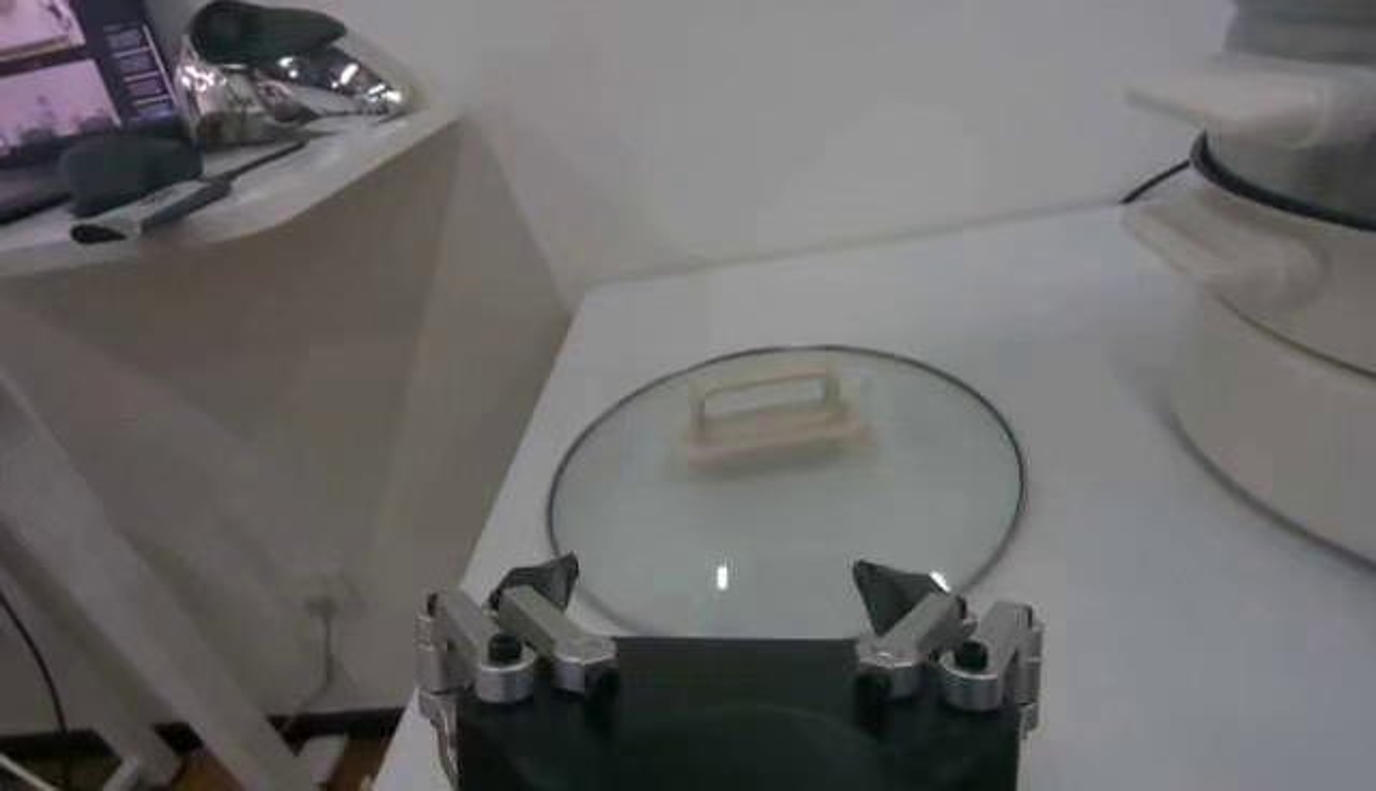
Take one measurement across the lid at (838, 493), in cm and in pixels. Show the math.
Actual size ≈ 27.7 cm
Edge pixels: (551, 493), (1022, 493)
Size in the image = 1022 - 551 = 471 px
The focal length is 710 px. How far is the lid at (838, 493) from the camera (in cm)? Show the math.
Depth = focal length * actual size / size in the image = 710 * 27.7 / 471 = 41.8 cm
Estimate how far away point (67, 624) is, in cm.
106.9
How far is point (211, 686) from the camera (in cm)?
98.1
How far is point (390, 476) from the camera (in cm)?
91.1
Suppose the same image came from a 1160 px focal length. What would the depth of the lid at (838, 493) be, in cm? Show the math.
Depth = focal length * actual size / size in the image = 1160 * 27.7 / 471 = 68.2 cm
